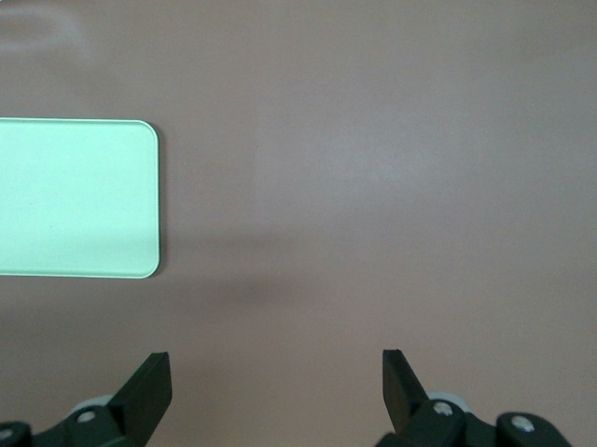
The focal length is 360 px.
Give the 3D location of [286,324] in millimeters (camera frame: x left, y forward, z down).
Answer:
(24, 620, 171)

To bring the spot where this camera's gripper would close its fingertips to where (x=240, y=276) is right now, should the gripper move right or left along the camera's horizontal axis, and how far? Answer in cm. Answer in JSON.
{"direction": "left", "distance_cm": 9.2}

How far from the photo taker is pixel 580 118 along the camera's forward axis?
0.58 meters

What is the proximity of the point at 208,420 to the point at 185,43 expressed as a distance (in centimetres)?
64.8

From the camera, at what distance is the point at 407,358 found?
0.62 meters

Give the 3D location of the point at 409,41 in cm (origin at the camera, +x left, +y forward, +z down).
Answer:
(-17.4, 57.2, -29.4)

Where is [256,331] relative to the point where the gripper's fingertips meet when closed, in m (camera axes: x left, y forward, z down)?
(0.066, 0.458, 0.124)

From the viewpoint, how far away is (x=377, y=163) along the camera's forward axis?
591 mm

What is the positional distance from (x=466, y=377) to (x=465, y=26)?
58.4cm

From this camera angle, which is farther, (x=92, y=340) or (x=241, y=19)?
(x=92, y=340)

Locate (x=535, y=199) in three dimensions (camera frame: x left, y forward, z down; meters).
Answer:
(-0.387, 0.589, -0.042)

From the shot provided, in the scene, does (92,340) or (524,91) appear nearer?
(524,91)

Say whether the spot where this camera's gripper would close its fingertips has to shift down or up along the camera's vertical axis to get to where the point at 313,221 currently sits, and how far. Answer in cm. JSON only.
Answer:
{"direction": "up", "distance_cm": 6.6}

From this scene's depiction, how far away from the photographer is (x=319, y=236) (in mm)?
605

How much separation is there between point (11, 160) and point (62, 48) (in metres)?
0.20

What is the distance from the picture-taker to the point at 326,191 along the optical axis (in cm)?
59.8

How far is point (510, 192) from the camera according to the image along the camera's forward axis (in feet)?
1.93

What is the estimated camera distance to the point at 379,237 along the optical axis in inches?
23.70

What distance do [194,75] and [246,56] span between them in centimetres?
9.1

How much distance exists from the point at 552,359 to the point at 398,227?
0.35 meters

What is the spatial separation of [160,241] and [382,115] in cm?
42.6

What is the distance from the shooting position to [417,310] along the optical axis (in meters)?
0.61

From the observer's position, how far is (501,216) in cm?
59.4

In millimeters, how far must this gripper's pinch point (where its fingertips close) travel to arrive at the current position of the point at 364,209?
458
